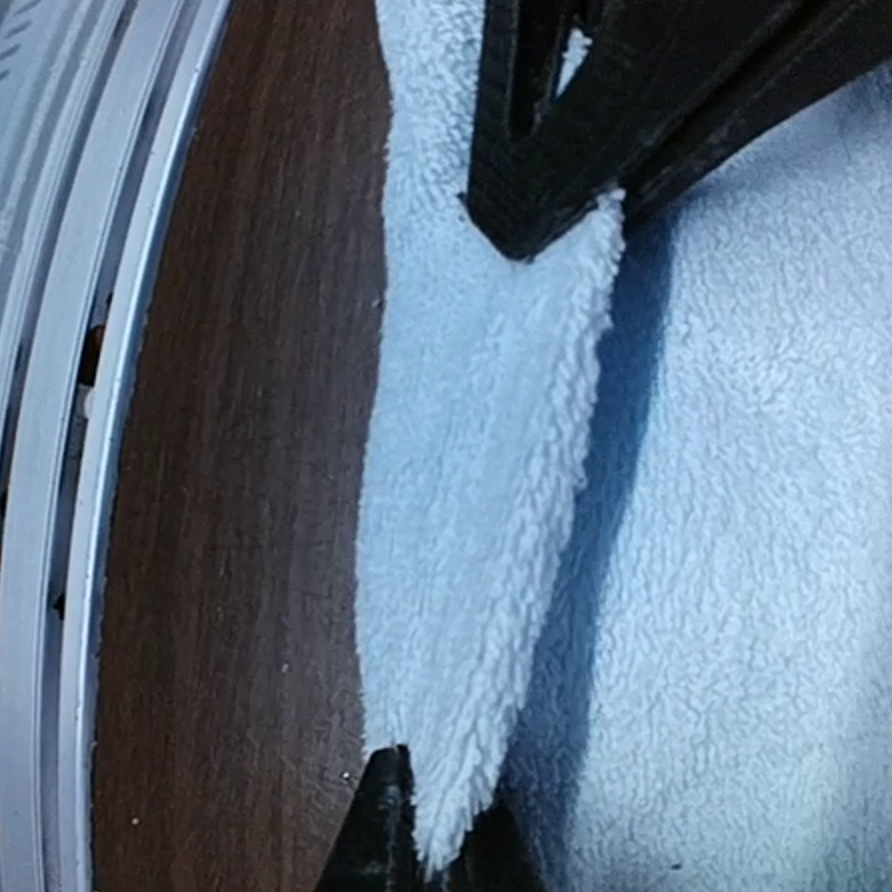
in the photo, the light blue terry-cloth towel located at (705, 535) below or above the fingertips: above
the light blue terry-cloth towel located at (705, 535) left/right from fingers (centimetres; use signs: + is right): 3.7
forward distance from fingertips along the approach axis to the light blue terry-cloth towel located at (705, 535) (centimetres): 0.9
